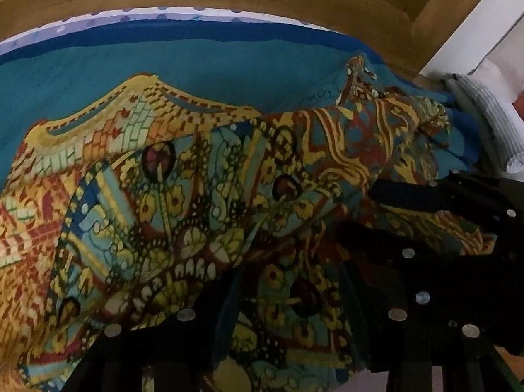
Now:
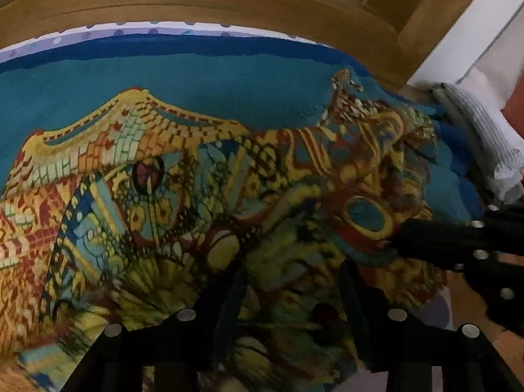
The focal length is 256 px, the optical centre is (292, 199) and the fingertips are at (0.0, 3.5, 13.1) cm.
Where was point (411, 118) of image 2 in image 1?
[427, 108]
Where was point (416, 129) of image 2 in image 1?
[431, 118]
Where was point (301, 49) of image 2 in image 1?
[314, 35]
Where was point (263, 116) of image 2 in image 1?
[276, 101]
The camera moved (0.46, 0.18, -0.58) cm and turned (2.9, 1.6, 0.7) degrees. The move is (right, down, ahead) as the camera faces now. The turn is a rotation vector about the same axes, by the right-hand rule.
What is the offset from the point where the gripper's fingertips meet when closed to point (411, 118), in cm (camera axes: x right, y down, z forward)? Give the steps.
Same point in image 1: (427, 108)
Lens distortion: too large to triangulate
Depth by eye ≈ 26.2 cm
Right of the camera ≈ 13.8 cm
Down from the camera ≈ -9.3 cm
Offset = (right, down, depth) - fingertips = (13.8, -9.3, 26.2) - (0.0, 3.5, 13.1) = (13.8, -12.8, 13.1) cm
Would closing now pinch that exact spot? no
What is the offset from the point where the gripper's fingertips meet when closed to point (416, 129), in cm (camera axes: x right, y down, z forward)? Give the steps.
Same point in image 1: (431, 118)
Lens distortion: too large to triangulate
Depth by eye ≈ 26.9 cm
Right of the camera ≈ 14.6 cm
Down from the camera ≈ -8.2 cm
Offset = (right, down, depth) - fingertips = (14.6, -8.2, 26.9) - (0.0, 3.5, 13.1) = (14.6, -11.7, 13.8) cm
Would closing now pinch that exact spot? no
